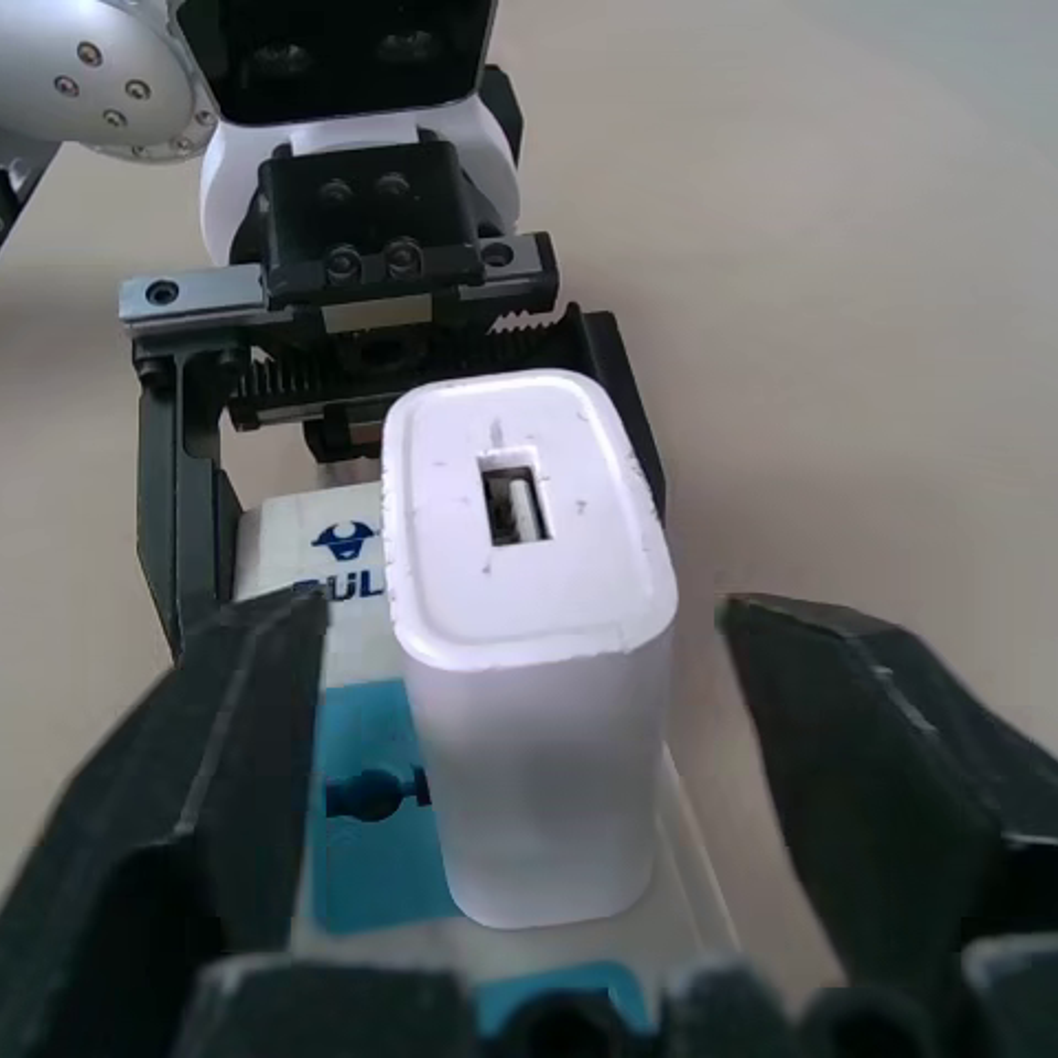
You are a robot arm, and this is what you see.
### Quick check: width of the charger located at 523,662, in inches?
approximately 1.0 inches

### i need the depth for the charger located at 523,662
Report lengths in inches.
approximately 3.1 inches

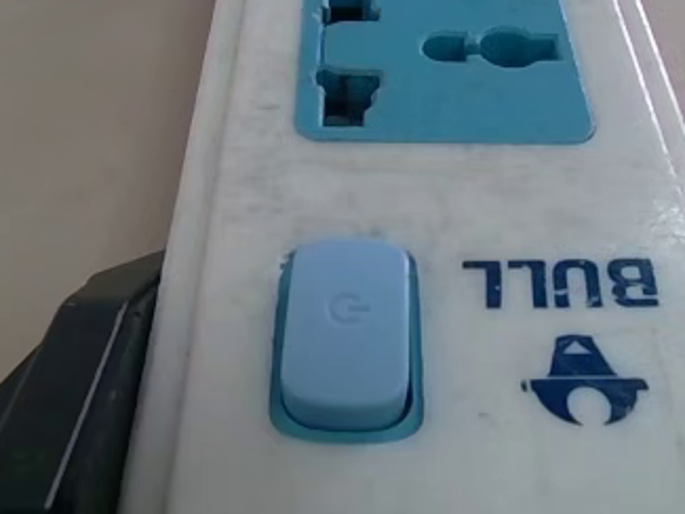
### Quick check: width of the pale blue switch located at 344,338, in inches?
approximately 0.5 inches

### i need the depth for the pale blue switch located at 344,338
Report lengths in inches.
approximately 2.8 inches

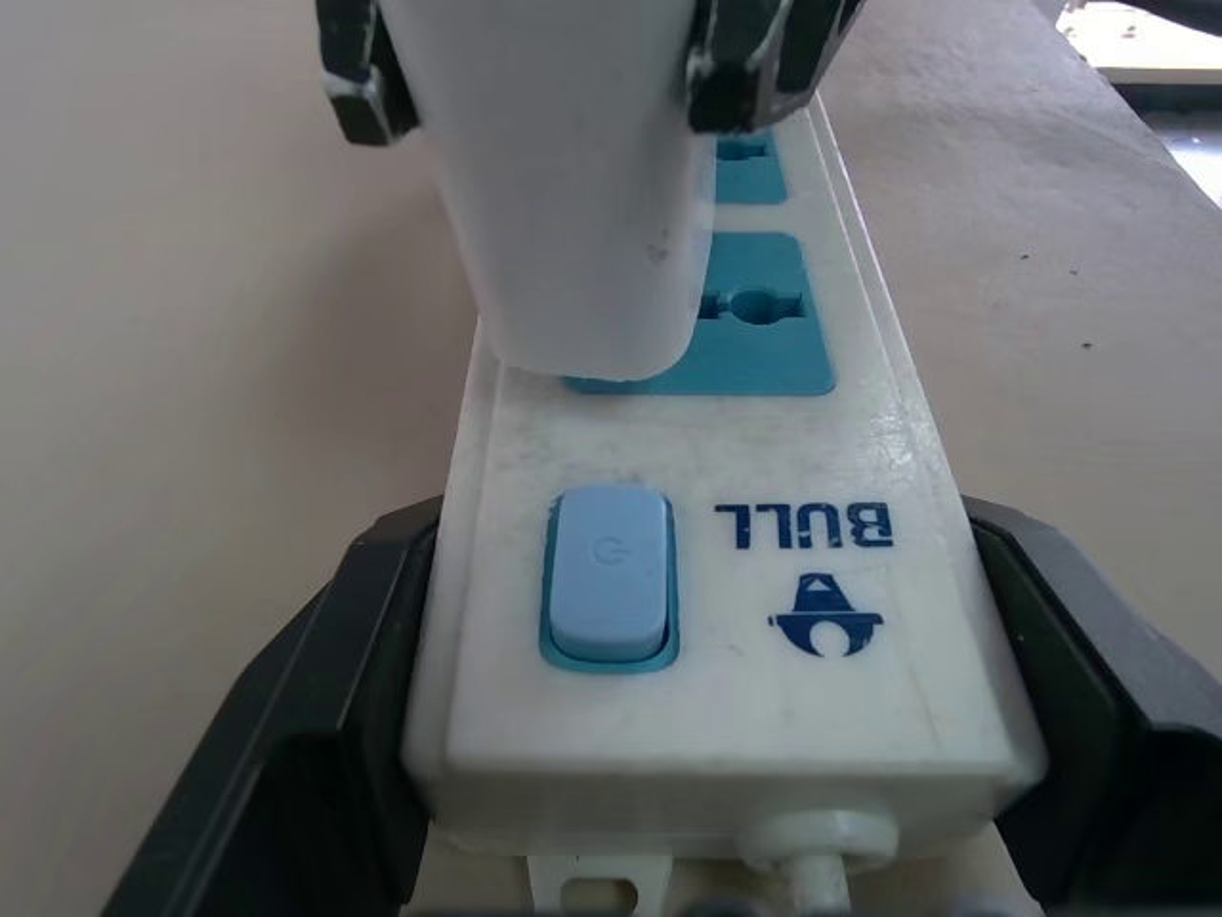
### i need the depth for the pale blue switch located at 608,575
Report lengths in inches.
approximately 2.9 inches

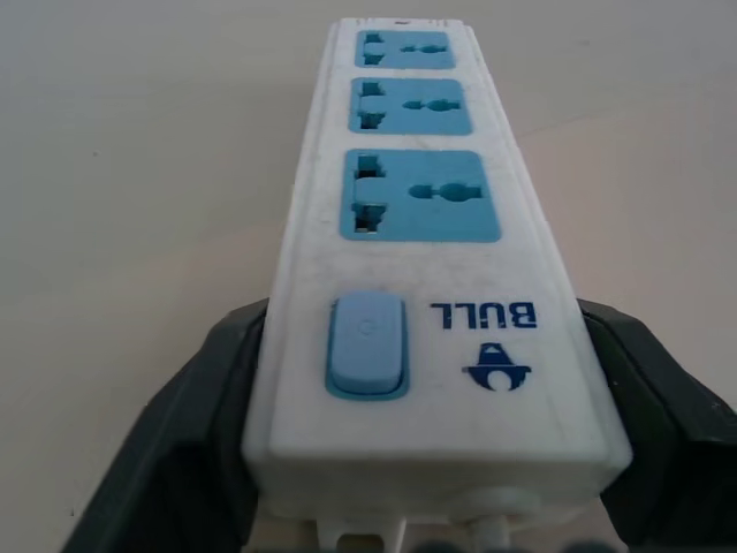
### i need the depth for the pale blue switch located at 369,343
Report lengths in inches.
approximately 2.6 inches

